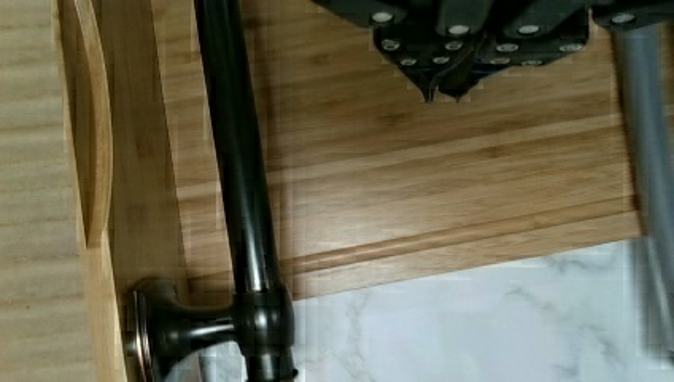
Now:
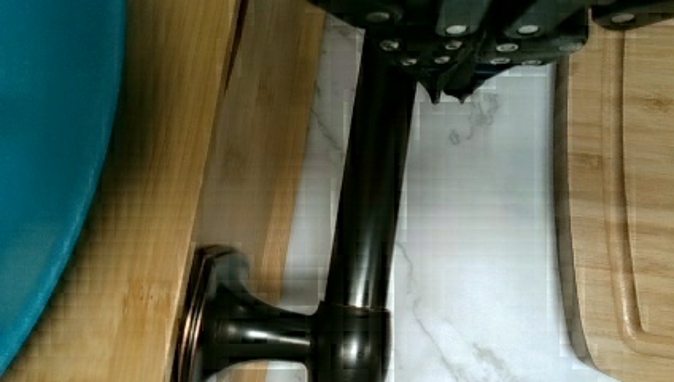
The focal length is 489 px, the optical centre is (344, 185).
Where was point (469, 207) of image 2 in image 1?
out of view
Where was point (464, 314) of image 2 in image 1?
out of view
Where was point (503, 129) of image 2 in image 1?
out of view
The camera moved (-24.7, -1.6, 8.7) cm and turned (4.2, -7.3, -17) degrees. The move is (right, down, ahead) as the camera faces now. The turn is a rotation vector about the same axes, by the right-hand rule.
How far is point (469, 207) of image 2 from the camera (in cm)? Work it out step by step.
Match in image 1: out of view, so can't triangulate
Estimated depth ≈ 23.1 cm
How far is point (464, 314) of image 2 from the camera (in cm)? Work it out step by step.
Match in image 1: out of view, so can't triangulate
Estimated depth ≈ 22.3 cm
